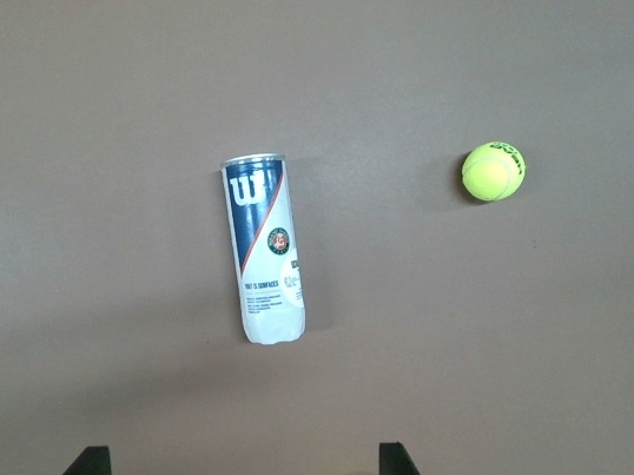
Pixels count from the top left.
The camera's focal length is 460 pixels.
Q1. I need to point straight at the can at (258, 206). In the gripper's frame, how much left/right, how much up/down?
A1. Shift 0.2 inches to the left and 4.1 inches up.

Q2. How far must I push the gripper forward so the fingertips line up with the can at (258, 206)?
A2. Still 14.0 inches.

